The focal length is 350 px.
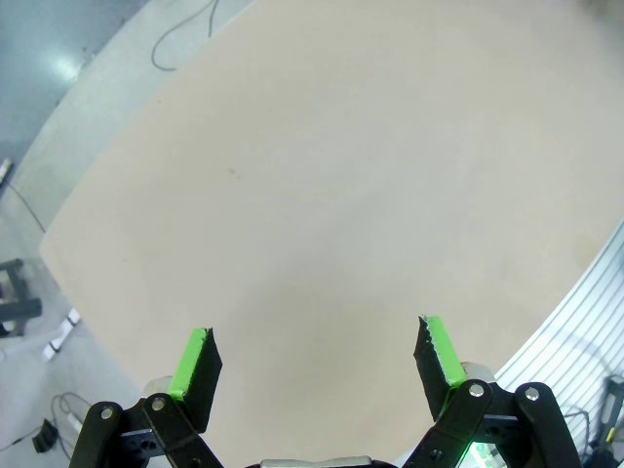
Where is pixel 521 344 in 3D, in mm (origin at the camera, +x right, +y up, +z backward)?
(287, -144, -411)

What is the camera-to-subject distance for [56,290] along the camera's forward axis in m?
1.46

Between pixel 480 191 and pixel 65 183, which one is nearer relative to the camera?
pixel 480 191

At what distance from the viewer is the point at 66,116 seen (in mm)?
1439

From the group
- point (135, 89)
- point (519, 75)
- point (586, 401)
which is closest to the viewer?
point (519, 75)

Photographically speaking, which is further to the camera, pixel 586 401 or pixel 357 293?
pixel 586 401

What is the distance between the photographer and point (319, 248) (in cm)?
42.5

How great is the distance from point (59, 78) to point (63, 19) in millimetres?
440

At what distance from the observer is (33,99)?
1458 millimetres

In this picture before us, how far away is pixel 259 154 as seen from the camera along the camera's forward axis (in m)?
0.43

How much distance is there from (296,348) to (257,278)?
101mm

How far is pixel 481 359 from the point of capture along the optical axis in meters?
0.42

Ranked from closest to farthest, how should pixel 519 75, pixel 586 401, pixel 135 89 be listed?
1. pixel 519 75
2. pixel 586 401
3. pixel 135 89

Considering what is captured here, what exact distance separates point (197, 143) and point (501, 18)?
48.0 centimetres

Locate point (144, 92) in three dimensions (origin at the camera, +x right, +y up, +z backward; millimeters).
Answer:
(-763, 672, -1398)

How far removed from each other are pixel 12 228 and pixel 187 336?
1860 millimetres

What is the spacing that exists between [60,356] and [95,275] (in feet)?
4.91

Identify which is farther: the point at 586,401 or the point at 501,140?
the point at 586,401

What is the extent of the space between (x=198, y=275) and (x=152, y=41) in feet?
4.94

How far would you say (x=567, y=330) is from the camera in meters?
0.54

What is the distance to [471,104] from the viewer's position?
408 millimetres

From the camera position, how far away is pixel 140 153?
43.9cm

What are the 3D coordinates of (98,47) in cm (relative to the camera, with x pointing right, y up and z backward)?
(-110.7, 99.9, -141.2)
